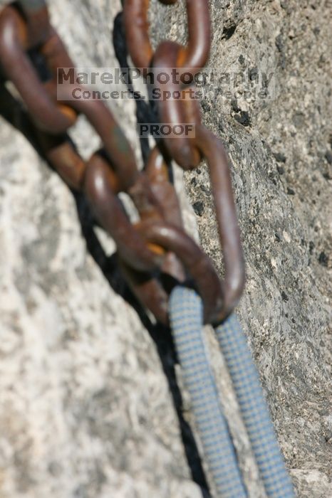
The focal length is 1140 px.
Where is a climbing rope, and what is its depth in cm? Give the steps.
Location: (212, 406)
Opposite edges: (182, 287), (271, 497)
Apparent span = √((271 − 182)² + (497 − 287)²) = 228 px
Real span ≈ 7.2 cm
Distance from the camera = focal length × real span / apparent span = 1140 × 7.2 / 228 = 36.0 cm
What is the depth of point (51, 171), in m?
0.362
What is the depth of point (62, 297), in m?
0.358
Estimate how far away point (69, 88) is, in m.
0.338
